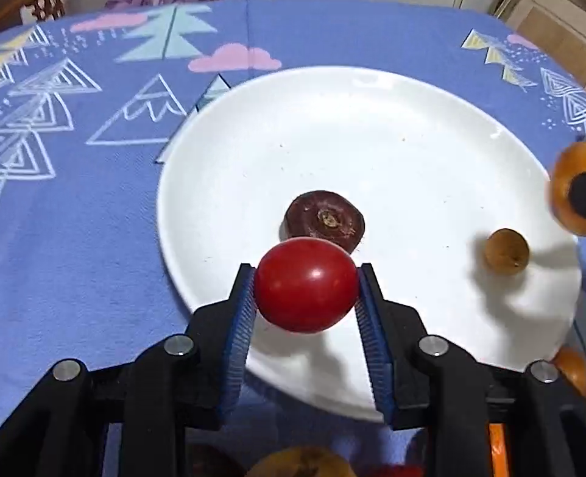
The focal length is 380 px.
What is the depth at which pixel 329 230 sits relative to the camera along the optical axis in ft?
0.620

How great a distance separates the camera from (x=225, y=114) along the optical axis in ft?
0.763

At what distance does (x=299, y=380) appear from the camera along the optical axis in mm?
140

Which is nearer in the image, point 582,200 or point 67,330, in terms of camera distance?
point 582,200

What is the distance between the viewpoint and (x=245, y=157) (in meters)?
0.237

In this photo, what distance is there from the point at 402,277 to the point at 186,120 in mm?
193

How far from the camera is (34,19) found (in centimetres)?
87.1

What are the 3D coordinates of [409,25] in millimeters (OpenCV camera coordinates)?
(154, -277, 419)

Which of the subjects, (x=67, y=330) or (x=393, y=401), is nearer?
(x=393, y=401)

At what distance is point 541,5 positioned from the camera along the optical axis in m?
0.959

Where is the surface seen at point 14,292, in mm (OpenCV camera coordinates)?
(-160, 38, 172)

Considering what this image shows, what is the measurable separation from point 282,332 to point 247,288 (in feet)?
0.221

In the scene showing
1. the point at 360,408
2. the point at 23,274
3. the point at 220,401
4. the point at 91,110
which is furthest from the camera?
the point at 91,110

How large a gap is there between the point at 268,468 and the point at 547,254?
8.01 inches

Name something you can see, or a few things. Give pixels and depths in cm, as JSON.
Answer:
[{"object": "dark brown fruit", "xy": [324, 219], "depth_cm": 19.1}, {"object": "small tan fruit", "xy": [507, 249], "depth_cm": 19.4}, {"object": "white plate", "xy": [396, 147], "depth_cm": 26.7}, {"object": "red tomato", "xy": [306, 285], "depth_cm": 10.8}]

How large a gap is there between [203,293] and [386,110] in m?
0.205

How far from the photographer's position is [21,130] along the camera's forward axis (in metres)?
0.245

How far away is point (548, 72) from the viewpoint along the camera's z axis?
1.343 ft
